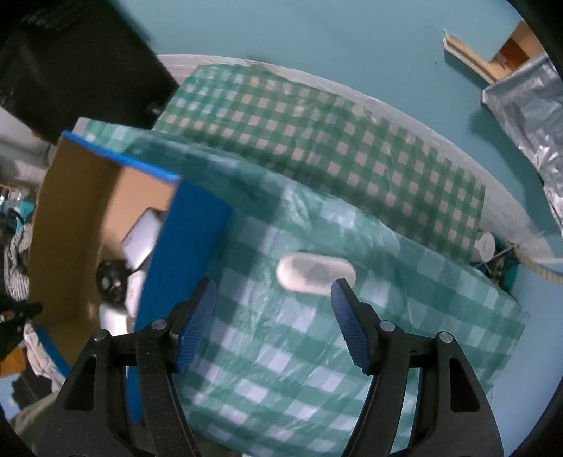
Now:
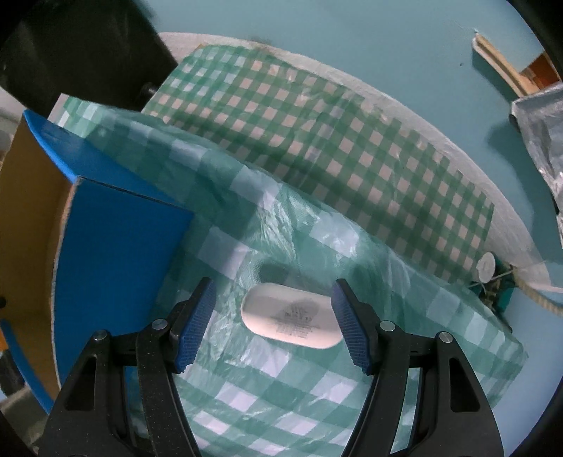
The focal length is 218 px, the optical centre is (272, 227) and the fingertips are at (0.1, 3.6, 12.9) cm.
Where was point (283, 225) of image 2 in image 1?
[300, 210]
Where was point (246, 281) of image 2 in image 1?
[277, 254]
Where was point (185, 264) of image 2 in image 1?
[228, 246]
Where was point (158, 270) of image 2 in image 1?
[205, 253]
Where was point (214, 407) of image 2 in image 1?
[254, 372]
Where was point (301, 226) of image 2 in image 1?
[313, 209]
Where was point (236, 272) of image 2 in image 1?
[268, 248]
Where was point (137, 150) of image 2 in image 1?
[175, 164]
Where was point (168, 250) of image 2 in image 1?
[214, 235]
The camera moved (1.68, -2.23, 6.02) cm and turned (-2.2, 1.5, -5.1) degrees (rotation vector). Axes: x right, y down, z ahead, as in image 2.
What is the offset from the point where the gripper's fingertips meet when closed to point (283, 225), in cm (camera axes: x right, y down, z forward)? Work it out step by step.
Same point in image 1: (300, 210)
Lens distortion: small
Without the rotation = (300, 210) rotated by (2.2, -1.5, 5.1) degrees = (296, 204)
Disparity in y = 204 - 225 = -21 px
Pixels from centre = 204 - 227 = -23 px
Depth = (focal length * move down - pixels from centre * move ahead) / disparity = (218 * (-2.23) - (-23) * 6.02) / (-21) = (-486.14 - (-138.46)) / (-21) = -347.68 / (-21) = 16.6 cm
Right of the camera = (x - centre x) * depth / focal length = (283 - 272) * 16.6 / 218 = 0.8 cm
Down from the camera = (y - centre y) * depth / focal length = (225 - 227) * 16.6 / 218 = -0.2 cm
From the fingertips = (right, down, depth) - fingertips = (0.8, -0.2, 16.6) - (0.1, 3.6, 12.9) = (0.7, -3.8, 3.7) cm
Between the fingers? no
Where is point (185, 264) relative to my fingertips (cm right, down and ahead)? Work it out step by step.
Same point in image 1: (228, 246)
Lens distortion: too large to triangulate
Depth ~ 16.5 cm
Right of the camera ~ -7.1 cm
Down from the camera ~ 3.0 cm
From the fingertips = (right, down, depth) - fingertips = (-7.1, 3.0, 16.5) - (0.1, 3.6, 12.9) = (-7.2, -0.6, 3.6) cm
Between the fingers? no
